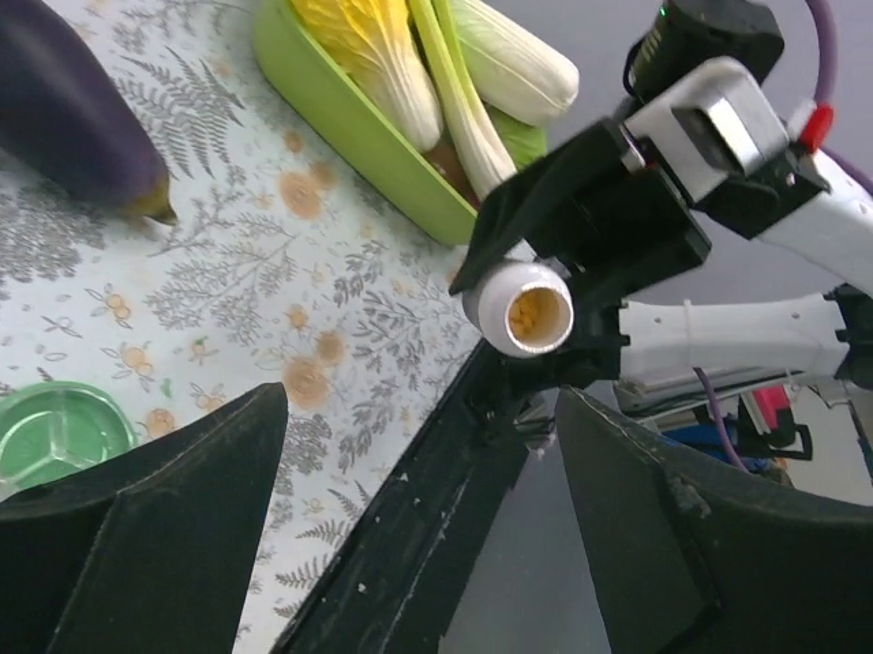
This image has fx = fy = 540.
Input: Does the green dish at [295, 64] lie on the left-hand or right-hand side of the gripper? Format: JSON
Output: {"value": "left"}
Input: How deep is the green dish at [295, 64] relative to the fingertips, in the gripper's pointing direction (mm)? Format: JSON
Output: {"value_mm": 376}
